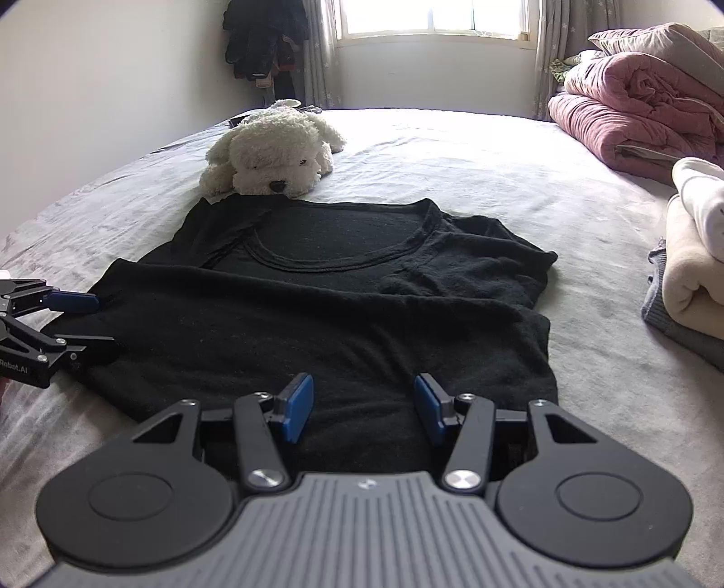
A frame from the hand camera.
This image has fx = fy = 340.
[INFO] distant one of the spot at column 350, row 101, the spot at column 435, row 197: spot at column 350, row 101
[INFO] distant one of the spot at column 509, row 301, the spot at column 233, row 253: spot at column 233, row 253
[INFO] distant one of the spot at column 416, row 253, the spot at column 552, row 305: spot at column 416, row 253
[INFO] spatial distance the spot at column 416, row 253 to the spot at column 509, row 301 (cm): 9.2
